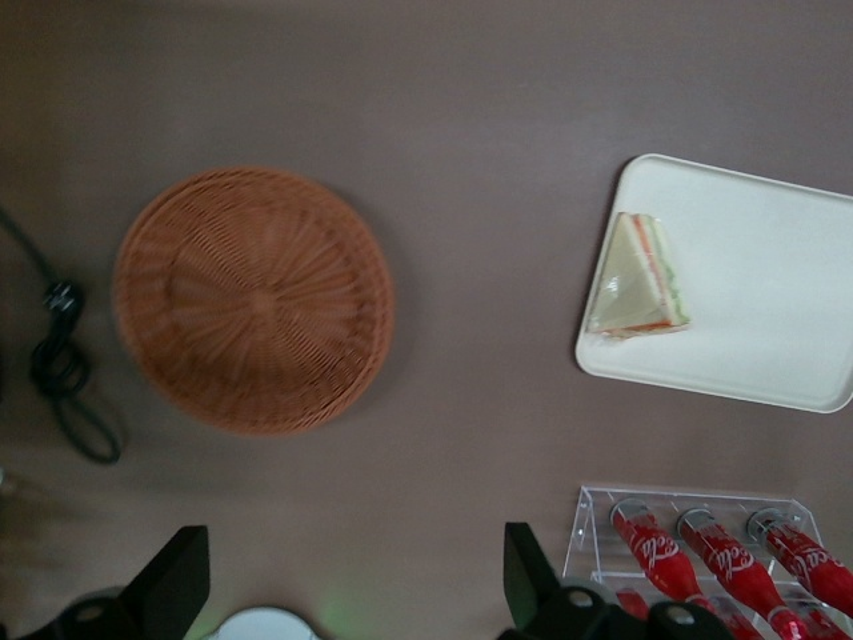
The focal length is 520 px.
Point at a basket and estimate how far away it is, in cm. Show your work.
Position in the image: (255, 300)
Opposite edges: (113, 302), (393, 302)
Span in the image = 393 - 113 = 280 px
Real span: about 29.4 cm
Distance = focal length * real span / span in the image = 520 * 29.4 / 280 = 54.6 cm
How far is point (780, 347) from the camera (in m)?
0.643
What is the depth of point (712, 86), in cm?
57.7
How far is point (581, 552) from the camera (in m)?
0.690
